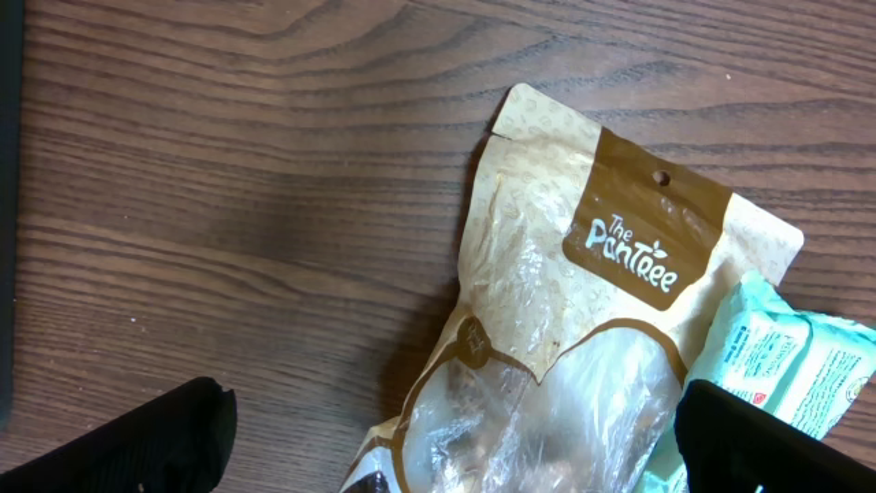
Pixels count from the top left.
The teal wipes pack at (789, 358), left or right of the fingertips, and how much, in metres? About 0.144 metres to the right, I think.
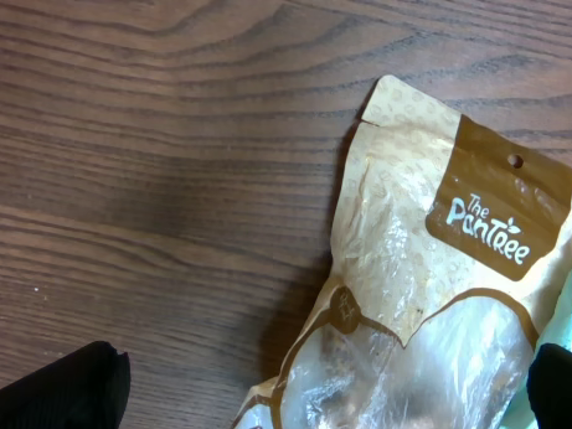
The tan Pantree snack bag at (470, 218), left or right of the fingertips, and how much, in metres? About 0.071 metres to the right, I think.
